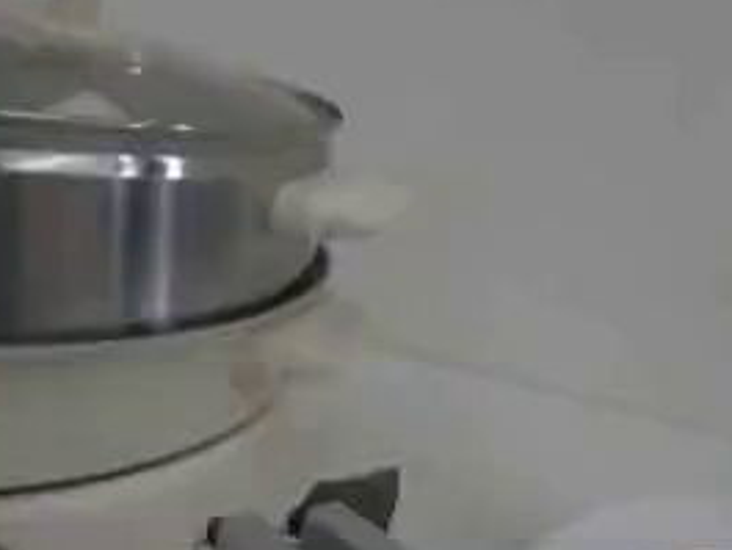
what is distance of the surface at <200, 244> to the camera 36.0 cm
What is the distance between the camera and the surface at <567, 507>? 56.2 cm
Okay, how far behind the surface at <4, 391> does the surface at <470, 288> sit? 39.5 cm
